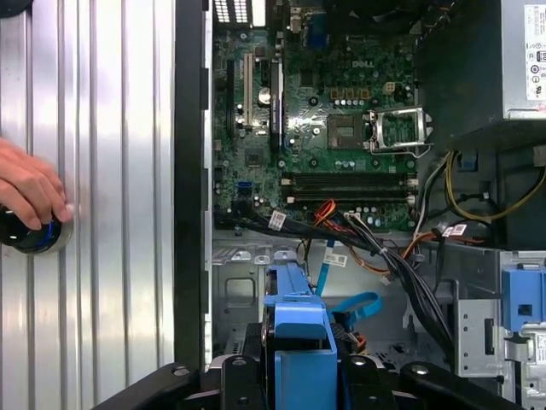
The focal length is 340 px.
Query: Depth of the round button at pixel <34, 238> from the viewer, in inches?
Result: 15.1 in
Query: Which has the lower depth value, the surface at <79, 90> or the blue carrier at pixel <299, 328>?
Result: The blue carrier at pixel <299, 328>
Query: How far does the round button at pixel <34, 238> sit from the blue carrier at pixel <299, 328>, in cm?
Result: 38.5 cm
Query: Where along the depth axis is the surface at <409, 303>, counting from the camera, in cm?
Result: 36.1 cm
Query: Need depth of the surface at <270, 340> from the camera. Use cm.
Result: 12.2 cm
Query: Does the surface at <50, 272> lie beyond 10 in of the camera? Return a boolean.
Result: True
